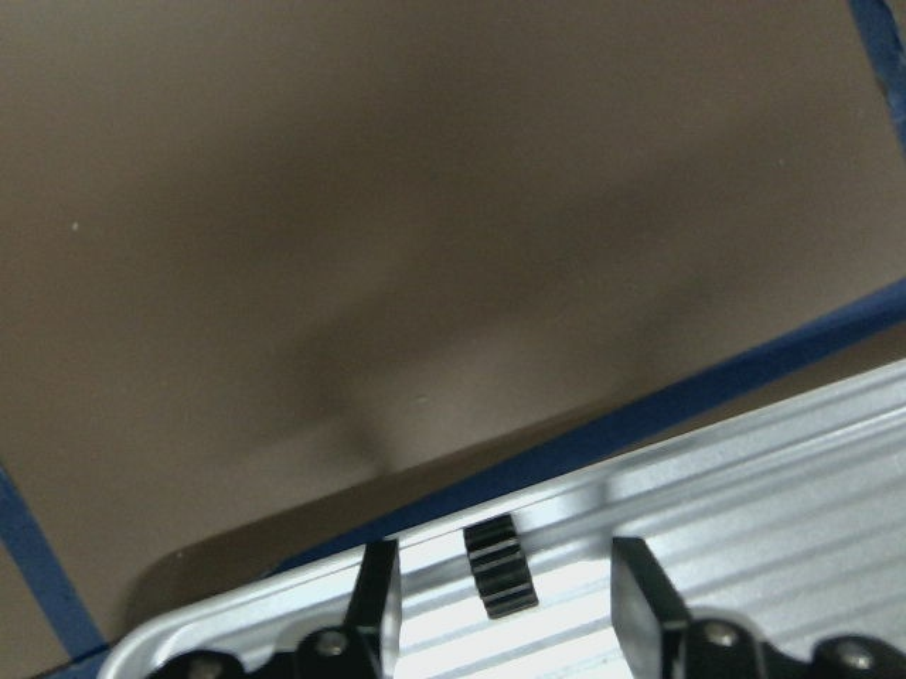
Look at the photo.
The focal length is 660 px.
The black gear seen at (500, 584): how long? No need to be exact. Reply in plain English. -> At its longest, the black gear seen at (500, 584) measures roughly 21 millimeters.
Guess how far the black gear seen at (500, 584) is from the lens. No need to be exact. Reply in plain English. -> The camera is separated from the black gear seen at (500, 584) by 150 millimeters.
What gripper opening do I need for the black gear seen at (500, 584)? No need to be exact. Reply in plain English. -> The width across the black gear seen at (500, 584) works out to 13 millimeters.
